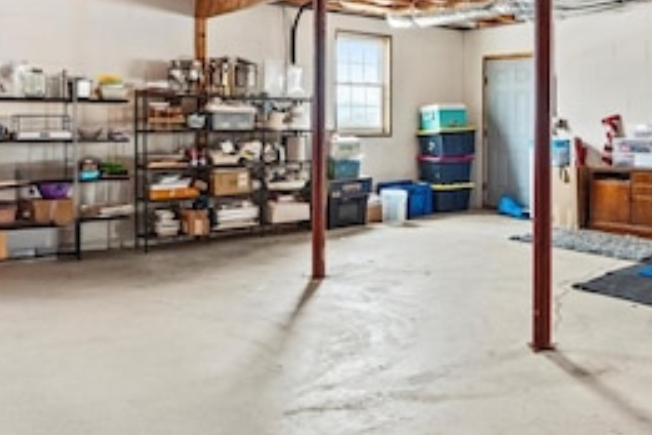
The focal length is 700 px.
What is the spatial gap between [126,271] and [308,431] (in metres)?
3.39

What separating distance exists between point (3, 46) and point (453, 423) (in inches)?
210

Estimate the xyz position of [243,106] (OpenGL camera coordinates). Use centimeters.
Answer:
(-82, 118, -725)

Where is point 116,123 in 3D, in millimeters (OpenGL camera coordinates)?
(-1995, 953, -6966)

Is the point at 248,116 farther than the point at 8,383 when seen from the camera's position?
Yes

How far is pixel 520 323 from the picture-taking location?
13.8 feet

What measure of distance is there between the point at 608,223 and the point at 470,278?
2.93 meters

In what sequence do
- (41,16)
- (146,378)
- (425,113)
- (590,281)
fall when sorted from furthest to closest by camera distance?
(425,113) → (41,16) → (590,281) → (146,378)

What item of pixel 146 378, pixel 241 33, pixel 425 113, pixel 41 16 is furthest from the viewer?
pixel 425 113

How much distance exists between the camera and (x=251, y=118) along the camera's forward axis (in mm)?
7288

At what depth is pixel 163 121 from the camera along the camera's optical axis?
6811 mm

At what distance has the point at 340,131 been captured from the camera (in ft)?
28.8

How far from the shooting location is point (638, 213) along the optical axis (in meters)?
7.16

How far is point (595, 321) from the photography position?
4.21m

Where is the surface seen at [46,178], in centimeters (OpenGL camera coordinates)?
(-245, 40, -656)

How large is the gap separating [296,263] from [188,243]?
145cm

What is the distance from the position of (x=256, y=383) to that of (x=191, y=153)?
4069mm

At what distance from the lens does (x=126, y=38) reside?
6937 millimetres

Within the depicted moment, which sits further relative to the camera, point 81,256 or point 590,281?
point 81,256

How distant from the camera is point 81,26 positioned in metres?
6.69

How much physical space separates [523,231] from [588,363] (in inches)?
170

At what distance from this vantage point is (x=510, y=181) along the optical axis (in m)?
9.40
